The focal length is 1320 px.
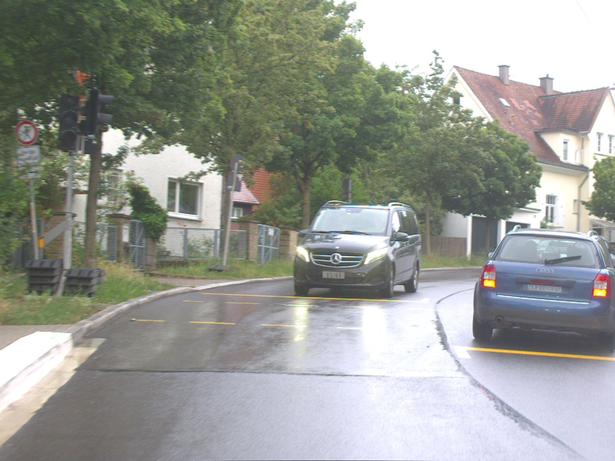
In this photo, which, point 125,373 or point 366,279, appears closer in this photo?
point 125,373

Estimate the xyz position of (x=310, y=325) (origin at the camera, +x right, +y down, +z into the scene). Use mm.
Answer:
(41, 1224, 17055)

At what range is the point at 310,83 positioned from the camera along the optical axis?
33.2 m

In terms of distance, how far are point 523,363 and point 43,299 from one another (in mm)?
6404

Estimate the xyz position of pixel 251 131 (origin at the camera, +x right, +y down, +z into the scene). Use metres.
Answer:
(-1.56, -2.74, 36.68)

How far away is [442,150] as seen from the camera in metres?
48.9

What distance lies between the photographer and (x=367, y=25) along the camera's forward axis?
38.1 meters

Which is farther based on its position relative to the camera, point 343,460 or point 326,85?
point 326,85

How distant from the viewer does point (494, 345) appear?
51.3 feet

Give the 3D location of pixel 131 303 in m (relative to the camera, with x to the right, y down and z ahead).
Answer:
(-2.49, 1.02, 18.62)

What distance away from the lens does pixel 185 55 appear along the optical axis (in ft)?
73.6

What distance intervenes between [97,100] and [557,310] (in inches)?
313

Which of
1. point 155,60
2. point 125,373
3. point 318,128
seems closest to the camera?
point 125,373

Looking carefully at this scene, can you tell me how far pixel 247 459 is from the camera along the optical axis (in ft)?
26.3

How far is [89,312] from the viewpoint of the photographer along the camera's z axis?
1601cm

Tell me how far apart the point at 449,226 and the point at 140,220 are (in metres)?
28.5

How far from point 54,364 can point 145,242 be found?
2499cm

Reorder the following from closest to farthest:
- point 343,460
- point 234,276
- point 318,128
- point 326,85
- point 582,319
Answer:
point 343,460, point 582,319, point 234,276, point 326,85, point 318,128

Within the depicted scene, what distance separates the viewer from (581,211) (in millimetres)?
72365

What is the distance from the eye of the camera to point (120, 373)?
11634mm

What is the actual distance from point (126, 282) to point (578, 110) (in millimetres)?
57918

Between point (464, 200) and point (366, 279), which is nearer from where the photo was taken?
point (366, 279)

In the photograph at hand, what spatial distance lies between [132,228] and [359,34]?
8360 millimetres
